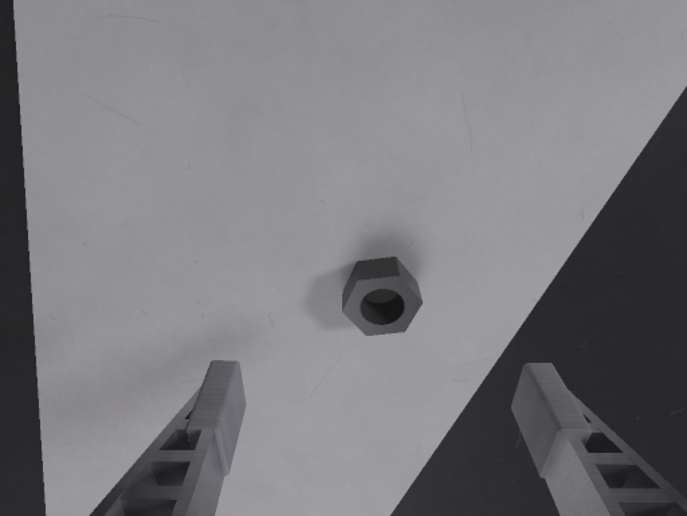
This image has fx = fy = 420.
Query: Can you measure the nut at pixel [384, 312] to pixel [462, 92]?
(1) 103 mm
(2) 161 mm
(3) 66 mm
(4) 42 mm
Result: 1
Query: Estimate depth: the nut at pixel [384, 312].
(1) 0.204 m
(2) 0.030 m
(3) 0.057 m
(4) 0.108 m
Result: 1
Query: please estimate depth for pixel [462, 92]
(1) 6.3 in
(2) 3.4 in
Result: 1
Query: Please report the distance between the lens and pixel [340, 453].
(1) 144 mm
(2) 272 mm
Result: 2
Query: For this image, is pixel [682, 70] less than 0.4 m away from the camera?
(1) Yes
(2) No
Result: 1
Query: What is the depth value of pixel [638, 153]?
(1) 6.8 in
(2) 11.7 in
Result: 1
